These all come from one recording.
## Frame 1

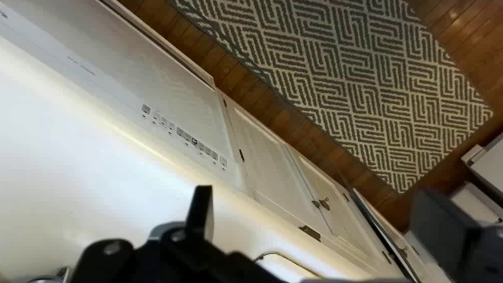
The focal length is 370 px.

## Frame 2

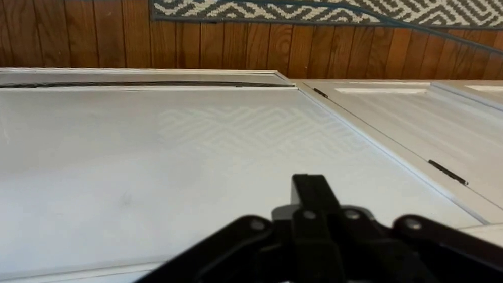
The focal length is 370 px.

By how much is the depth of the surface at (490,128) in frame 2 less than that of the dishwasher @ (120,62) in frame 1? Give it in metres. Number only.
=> 0.184
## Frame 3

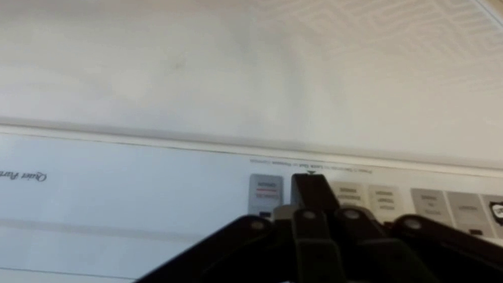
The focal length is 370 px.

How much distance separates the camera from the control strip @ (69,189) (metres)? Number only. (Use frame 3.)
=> 0.178
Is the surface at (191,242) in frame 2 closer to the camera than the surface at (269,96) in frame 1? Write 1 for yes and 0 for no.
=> 1
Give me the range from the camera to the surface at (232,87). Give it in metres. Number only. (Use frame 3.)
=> 0.258
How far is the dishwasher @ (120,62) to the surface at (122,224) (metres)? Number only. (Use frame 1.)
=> 0.388
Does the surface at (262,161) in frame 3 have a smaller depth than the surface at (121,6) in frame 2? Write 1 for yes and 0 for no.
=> 1
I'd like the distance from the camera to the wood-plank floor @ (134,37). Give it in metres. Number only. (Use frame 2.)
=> 0.818
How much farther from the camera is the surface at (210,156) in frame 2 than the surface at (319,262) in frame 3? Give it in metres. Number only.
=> 0.325
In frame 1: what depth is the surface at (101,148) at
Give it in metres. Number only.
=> 0.531
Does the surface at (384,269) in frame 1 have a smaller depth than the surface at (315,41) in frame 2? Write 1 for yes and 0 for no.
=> 0
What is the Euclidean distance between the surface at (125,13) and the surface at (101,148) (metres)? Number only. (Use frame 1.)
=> 0.772
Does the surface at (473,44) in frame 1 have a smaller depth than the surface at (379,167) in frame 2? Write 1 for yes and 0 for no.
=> 0
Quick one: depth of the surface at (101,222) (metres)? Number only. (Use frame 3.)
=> 0.166
